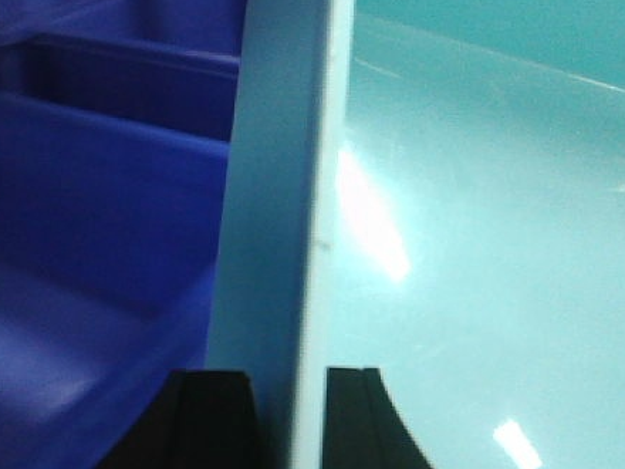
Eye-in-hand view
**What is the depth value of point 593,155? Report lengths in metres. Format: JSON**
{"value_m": 0.252}

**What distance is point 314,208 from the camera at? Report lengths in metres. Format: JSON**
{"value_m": 0.107}

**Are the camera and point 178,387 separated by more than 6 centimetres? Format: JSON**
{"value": true}

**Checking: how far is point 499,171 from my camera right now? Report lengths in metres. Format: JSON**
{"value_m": 0.240}

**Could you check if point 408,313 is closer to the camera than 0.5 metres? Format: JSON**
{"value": true}

